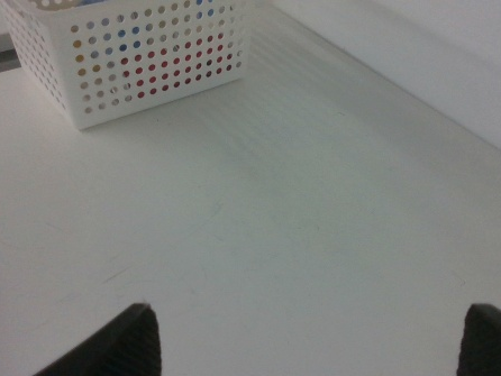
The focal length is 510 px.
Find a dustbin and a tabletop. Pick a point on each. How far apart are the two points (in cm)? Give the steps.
Dustbin: pixel (129, 67), depth ≈ 56.8 cm
Tabletop: pixel (298, 258), depth ≈ 48.7 cm
Difference across the image ≈ 27.6 cm
Depth difference = 56.8 - 48.7 = 8.1 cm
Straight-line distance = √(difference across the image² + depth difference²) = √(27.6² + 8.1²) = 28.8 cm
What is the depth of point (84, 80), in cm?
53.7
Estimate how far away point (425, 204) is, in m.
0.561
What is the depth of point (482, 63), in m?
0.614
